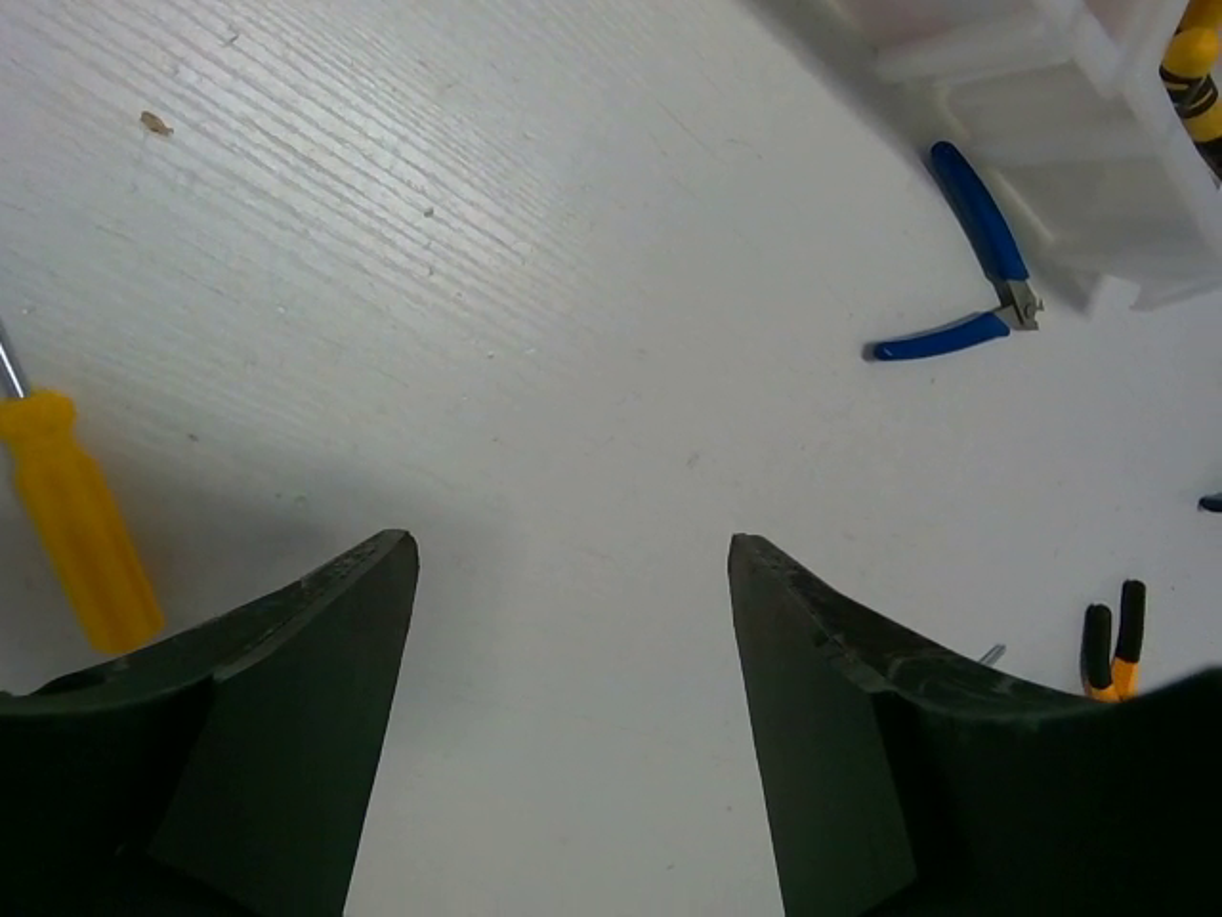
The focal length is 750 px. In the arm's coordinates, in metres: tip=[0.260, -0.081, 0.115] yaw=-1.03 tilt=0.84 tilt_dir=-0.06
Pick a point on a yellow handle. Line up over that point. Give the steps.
Yellow handle: at (62, 486)
Spot straight below the gripper: (406, 456)
Error right in the picture ≈ -0.089 m
Error up in the picture ≈ 0.006 m (measured parallel to the ground, though from here the point appears below the landing spot)
Picture right, in the arm's axes = (cos(yaw), sin(yaw)) = (cos(-1.03), sin(-1.03)) = (0.515, -0.857)
Picture up, in the arm's axes = (-sin(yaw), cos(yaw)) = (0.857, 0.515)
Move = error right × picture right + error up × picture up = -0.089 × (0.515, -0.857) + 0.006 × (0.857, 0.515) = (-0.041, 0.079) m
New position = tip + move = (0.260, -0.081) + (-0.041, 0.079) = (0.219, -0.002) m
Distance to move = √((-0.041)² + 0.079²) = 0.089 m
Lined up before moving (within 0.02 m)? 0.089 ≥ 0.02, so no
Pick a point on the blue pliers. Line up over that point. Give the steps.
Blue pliers: at (978, 211)
Spot straight below the gripper: (406, 456)
Error right in the picture ≈ 0.252 m
Error up in the picture ≈ 0.085 m
Picture right, in the arm's axes = (cos(yaw), sin(yaw)) = (cos(-1.03), sin(-1.03)) = (0.515, -0.857)
Picture up, in the arm's axes = (-sin(yaw), cos(yaw)) = (0.857, 0.515)
Move = error right × picture right + error up × picture up = 0.252 × (0.515, -0.857) + 0.085 × (0.857, 0.515) = (0.203, -0.172) m
New position = tip + move = (0.260, -0.081) + (0.203, -0.172) = (0.463, -0.253) m
Distance to move = √(0.203² + (-0.172)²) = 0.266 m
Lined up before moving (within 0.02 m)? 0.266 ≥ 0.02, so no
